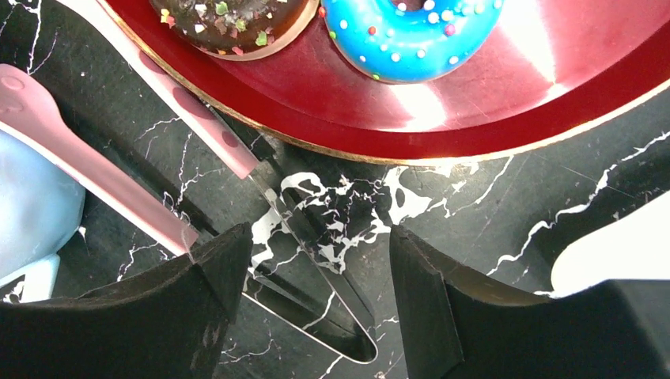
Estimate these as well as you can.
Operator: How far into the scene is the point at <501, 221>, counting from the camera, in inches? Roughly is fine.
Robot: about 7 in
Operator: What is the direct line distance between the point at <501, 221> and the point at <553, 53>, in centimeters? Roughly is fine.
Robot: about 8 cm
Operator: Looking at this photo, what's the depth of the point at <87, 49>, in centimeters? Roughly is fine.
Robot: about 16 cm
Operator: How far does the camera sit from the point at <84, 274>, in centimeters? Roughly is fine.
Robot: about 19 cm
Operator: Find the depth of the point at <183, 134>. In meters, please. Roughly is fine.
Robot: about 0.17 m
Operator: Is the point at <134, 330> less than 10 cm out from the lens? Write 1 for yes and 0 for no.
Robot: 1
